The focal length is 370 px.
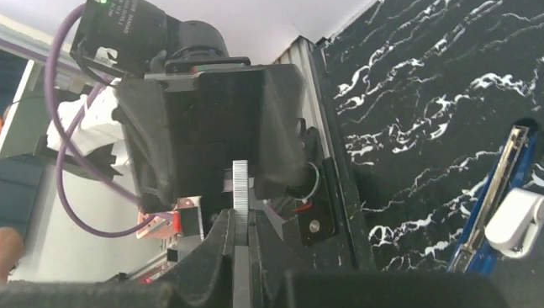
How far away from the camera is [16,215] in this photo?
1896 millimetres

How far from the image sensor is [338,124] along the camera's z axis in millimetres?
608

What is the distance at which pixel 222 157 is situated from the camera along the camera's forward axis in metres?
0.241

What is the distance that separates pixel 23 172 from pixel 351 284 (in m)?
2.414

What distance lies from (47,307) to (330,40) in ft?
2.312

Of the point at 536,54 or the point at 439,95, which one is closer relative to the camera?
the point at 536,54

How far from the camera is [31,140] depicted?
83.5 cm

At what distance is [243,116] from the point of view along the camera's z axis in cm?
22.4

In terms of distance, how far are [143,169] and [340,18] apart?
57.5cm

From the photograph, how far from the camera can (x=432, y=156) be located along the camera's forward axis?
466 millimetres

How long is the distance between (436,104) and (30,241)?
2.162 m

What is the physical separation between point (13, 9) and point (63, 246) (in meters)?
1.677

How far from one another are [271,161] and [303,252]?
40.6cm

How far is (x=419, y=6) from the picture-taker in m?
0.551

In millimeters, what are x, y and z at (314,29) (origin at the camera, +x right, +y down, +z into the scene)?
(84, -249, 734)

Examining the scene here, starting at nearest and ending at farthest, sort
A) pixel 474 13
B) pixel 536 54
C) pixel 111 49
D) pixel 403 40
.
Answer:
pixel 111 49 → pixel 536 54 → pixel 474 13 → pixel 403 40

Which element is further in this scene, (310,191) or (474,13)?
(310,191)

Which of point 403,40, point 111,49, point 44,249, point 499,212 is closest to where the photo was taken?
point 111,49

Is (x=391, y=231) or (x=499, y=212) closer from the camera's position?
(x=499, y=212)

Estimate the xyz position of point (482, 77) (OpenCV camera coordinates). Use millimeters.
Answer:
(249, -92, 448)

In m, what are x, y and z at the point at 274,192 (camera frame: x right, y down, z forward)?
(0.001, 0.028, 0.267)

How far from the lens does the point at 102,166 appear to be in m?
0.501

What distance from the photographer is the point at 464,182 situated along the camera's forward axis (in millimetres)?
427
